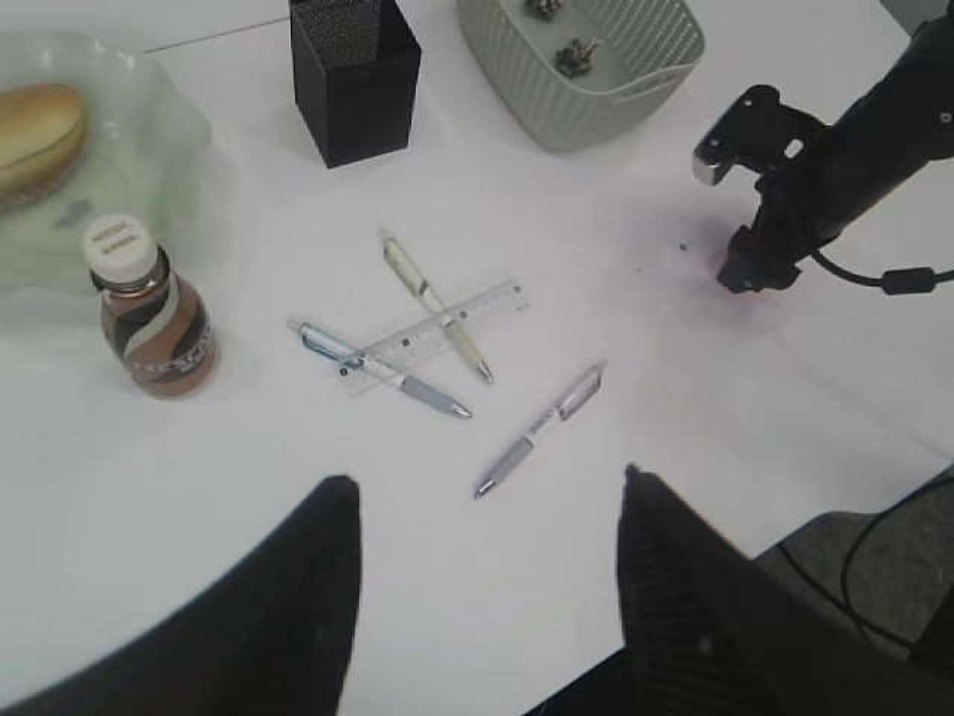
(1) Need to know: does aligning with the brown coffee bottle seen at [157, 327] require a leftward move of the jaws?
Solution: yes
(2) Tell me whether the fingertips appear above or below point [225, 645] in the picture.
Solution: In the picture, the fingertips are above point [225, 645].
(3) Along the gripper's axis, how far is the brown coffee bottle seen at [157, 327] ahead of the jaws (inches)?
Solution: Roughly 11.0 in ahead of the tips.
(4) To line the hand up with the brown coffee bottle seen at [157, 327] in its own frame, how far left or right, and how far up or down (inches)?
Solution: The gripper should go 7.2 in left and 2.8 in down.
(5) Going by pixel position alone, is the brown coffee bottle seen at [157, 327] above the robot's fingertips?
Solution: Yes.
